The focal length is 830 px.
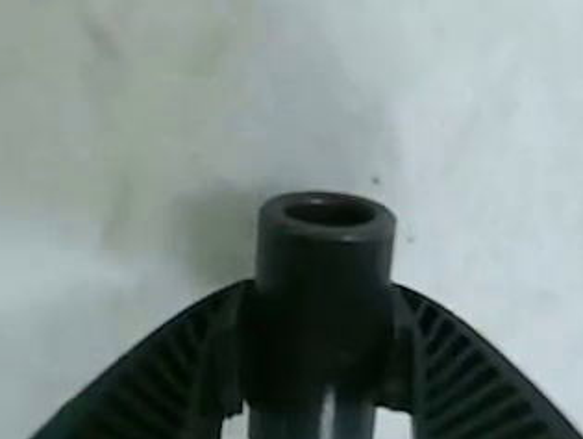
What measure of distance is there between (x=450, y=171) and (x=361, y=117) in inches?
0.63

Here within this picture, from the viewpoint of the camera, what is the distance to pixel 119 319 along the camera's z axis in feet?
0.45

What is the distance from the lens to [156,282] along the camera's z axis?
0.443 ft

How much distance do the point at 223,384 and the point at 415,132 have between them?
0.150 feet

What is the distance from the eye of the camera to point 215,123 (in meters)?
0.12

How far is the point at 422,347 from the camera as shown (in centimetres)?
11.1

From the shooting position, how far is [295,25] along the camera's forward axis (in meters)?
0.12

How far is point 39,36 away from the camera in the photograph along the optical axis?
12.1 centimetres

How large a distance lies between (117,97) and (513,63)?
58 millimetres

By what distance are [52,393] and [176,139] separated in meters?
0.05

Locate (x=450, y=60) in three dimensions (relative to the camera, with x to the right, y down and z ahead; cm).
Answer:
(2.3, -2.3, 11.9)

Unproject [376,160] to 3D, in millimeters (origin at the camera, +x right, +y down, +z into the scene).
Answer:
(13, -9, 125)

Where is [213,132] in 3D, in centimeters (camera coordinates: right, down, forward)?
(-1.2, -1.3, 12.5)

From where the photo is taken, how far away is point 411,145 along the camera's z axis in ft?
0.41

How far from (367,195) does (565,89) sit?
0.03 meters

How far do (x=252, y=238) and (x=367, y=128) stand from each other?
2.5 centimetres

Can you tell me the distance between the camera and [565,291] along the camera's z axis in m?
0.13

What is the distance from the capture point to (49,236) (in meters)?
0.13
